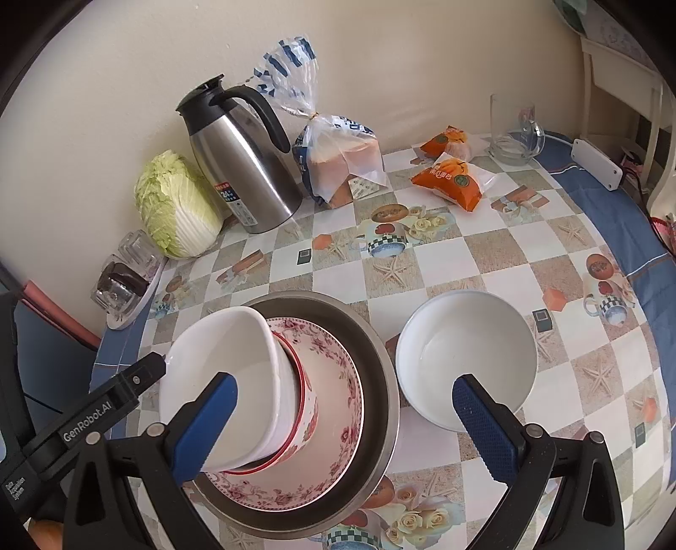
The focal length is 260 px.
If I'm looking through this camera, how far away is the point at x=386, y=456? Use a full sentence.
=> Judging by eye, the point at x=386, y=456 is 5.7 inches from the camera.
depth of the point at x=195, y=268
Use a full sentence.
=> The z-distance from the camera to the point at x=195, y=268 is 17.3 inches.
How much further away from here is the point at x=420, y=166 than the point at x=197, y=489? Use a full sentence.
=> From the viewpoint, the point at x=420, y=166 is farther than the point at x=197, y=489 by approximately 9.0 inches.
What's the distance between the point at x=308, y=474 and the point at x=386, y=456? Use a full sentence.
=> The estimated distance from the point at x=386, y=456 to the point at x=308, y=474 is 2.9 inches.
What's the distance to the point at x=308, y=474 from the camera position? Use a full sentence.
=> The camera's distance to the point at x=308, y=474 comes out to 6.8 inches.
